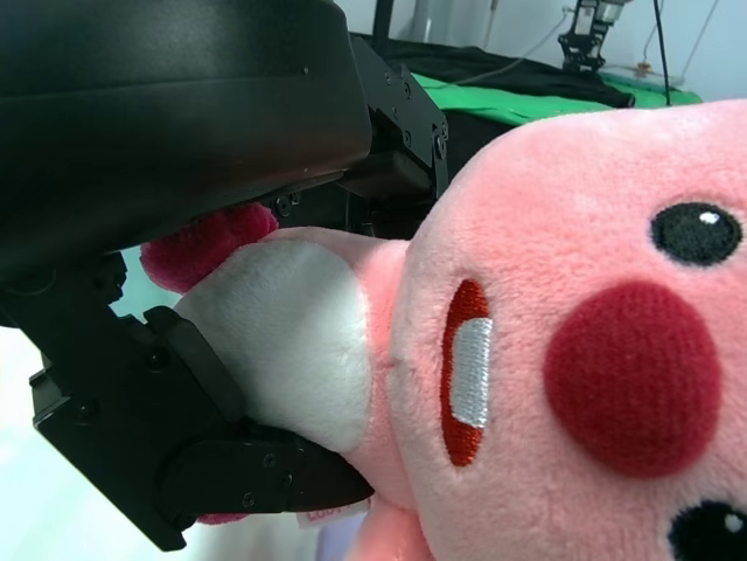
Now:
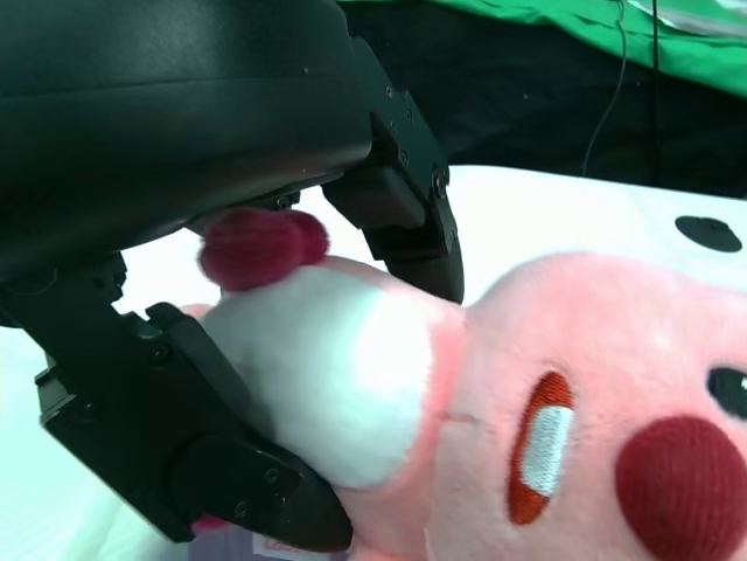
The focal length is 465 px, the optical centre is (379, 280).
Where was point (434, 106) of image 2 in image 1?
hidden
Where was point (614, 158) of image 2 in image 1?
hidden
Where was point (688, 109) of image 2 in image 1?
hidden
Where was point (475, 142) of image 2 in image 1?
hidden
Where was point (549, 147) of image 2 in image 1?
hidden
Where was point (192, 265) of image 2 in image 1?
hidden
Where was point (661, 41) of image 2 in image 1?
hidden
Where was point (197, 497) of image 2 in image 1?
on the gripper
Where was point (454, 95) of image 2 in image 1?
hidden
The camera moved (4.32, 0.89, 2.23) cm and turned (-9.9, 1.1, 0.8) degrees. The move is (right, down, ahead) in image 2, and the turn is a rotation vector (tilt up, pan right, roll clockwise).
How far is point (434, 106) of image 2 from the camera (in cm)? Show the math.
In image 1: hidden, so can't triangulate
Estimated depth ≈ 69.9 cm
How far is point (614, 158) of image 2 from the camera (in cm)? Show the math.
In image 1: hidden, so can't triangulate
Estimated depth ≈ 72.2 cm
